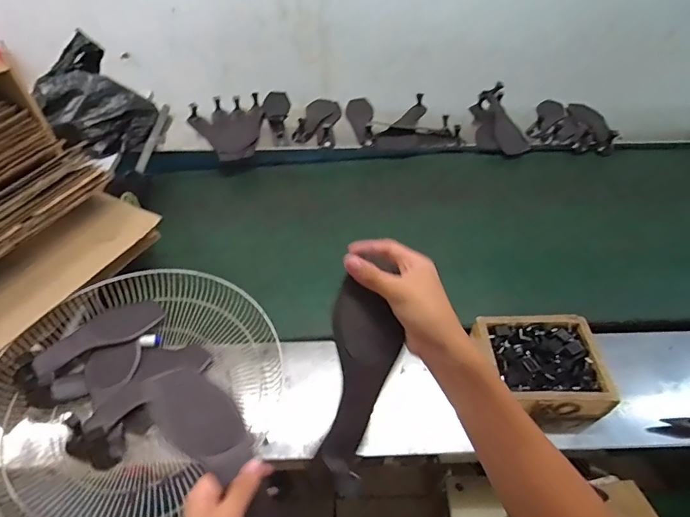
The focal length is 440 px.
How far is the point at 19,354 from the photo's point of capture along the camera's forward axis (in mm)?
685

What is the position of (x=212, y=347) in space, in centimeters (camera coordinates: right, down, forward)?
(-22.7, 15.3, 75.0)

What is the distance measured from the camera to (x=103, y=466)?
0.617 m

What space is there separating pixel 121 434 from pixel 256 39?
1655 mm

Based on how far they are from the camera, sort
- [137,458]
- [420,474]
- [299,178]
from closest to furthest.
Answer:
1. [137,458]
2. [299,178]
3. [420,474]

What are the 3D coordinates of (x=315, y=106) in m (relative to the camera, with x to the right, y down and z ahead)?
(-0.087, -0.440, 1.274)

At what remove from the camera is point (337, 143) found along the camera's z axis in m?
1.183

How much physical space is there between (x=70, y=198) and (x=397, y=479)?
43.40 inches

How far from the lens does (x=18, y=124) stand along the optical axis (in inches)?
33.24

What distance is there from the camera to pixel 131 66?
1.861m

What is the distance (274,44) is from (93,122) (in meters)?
1.000

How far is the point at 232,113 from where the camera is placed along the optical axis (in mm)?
1230

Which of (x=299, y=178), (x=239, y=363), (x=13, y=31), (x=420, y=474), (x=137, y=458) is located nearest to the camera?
(x=137, y=458)

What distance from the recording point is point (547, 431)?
68.8 centimetres

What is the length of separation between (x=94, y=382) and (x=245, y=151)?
64.6 cm

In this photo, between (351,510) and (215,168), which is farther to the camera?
(351,510)

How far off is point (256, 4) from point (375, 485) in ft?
5.826

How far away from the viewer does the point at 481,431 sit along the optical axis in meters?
0.414

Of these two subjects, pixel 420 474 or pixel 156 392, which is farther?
pixel 420 474

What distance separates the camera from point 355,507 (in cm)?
127.9

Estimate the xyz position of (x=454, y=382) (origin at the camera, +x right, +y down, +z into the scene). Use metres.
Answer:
(0.103, 0.118, 0.422)

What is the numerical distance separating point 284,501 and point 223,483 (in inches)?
37.96
